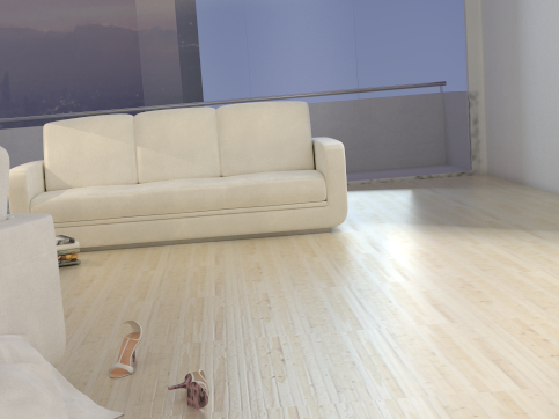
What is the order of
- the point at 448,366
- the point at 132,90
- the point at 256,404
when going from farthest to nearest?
the point at 132,90 > the point at 448,366 > the point at 256,404

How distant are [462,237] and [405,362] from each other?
107 inches

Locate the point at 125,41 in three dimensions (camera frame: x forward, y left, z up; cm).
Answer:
(1583, 237, 259)

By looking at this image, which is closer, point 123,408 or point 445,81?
point 123,408

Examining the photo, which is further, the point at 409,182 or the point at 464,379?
the point at 409,182

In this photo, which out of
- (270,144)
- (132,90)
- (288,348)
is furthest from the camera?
(132,90)

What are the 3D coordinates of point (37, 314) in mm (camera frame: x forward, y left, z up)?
(3162, 758, -328)

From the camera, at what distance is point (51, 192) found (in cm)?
673

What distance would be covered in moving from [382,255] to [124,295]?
1474mm

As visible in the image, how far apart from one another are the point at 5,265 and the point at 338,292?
1992mm

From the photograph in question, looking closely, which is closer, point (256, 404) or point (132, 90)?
point (256, 404)

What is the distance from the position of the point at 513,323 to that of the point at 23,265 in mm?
1821

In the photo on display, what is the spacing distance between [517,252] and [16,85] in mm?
10641

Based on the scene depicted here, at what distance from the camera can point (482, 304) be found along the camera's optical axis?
13.8 feet

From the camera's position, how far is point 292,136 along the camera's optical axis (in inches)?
280

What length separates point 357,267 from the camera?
525 centimetres

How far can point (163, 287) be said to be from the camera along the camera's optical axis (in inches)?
200

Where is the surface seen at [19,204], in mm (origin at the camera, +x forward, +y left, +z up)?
(6469, 1664, 36)

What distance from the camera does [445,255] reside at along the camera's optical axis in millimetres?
5450

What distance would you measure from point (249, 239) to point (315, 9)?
144 inches

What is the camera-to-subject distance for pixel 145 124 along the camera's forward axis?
7122mm

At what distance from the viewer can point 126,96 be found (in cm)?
1587

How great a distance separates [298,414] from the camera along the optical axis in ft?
9.54
